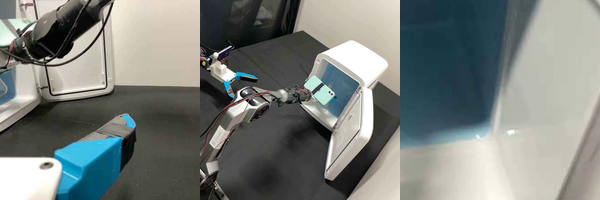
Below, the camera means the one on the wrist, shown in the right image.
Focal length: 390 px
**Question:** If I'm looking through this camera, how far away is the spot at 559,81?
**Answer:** 17.2 centimetres

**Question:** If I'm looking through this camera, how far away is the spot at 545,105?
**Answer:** 18.9 centimetres

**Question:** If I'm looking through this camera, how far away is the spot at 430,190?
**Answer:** 22.0 centimetres

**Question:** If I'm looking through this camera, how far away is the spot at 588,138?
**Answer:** 16.0 centimetres

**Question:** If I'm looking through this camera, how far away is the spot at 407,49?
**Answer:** 28.7 centimetres

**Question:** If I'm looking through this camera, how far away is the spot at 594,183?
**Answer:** 17.9 centimetres

